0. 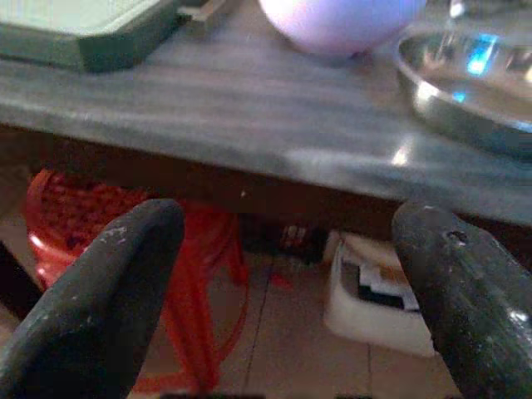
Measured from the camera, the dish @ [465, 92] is 237 millimeters away.
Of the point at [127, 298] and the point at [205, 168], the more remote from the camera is the point at [205, 168].
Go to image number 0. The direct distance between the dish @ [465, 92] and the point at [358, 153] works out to 118 millimeters.
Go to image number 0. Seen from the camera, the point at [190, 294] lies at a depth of 485 millimeters.
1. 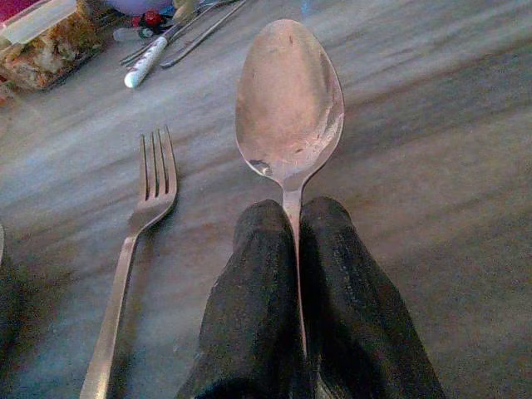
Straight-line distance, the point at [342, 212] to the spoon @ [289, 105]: 53 millimeters.
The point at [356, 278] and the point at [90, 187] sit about 173 millimeters from each other.
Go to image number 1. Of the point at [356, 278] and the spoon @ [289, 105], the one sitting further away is the spoon @ [289, 105].
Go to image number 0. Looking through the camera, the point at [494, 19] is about 400 millimeters away.
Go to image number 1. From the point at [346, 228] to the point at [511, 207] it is 50 millimeters.
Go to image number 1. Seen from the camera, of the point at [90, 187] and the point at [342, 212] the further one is the point at [90, 187].
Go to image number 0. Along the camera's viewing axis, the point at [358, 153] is 180 millimeters out.
